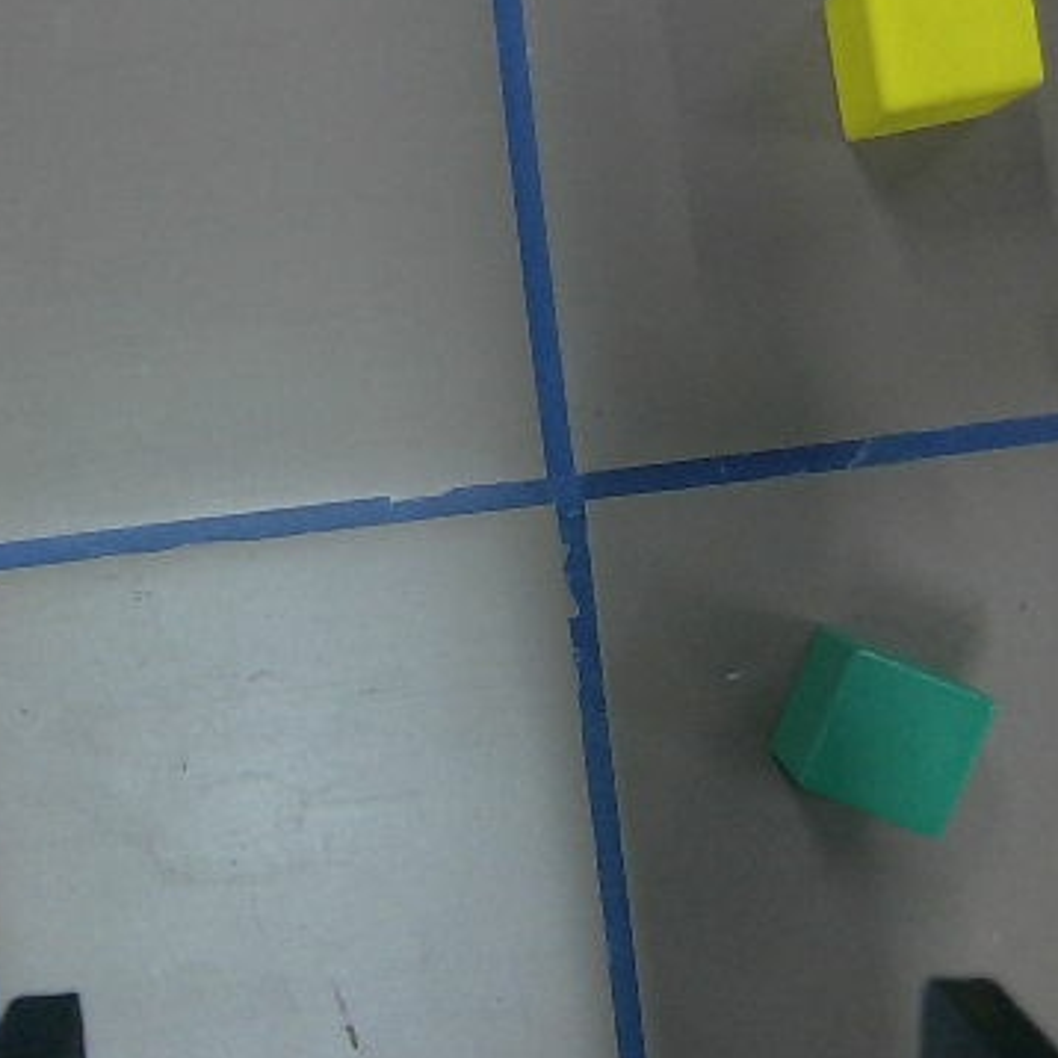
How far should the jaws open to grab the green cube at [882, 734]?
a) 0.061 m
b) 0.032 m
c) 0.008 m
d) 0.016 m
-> a) 0.061 m
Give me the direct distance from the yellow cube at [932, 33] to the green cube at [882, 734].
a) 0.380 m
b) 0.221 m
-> b) 0.221 m
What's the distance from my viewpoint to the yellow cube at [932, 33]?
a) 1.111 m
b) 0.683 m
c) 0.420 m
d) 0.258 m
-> c) 0.420 m
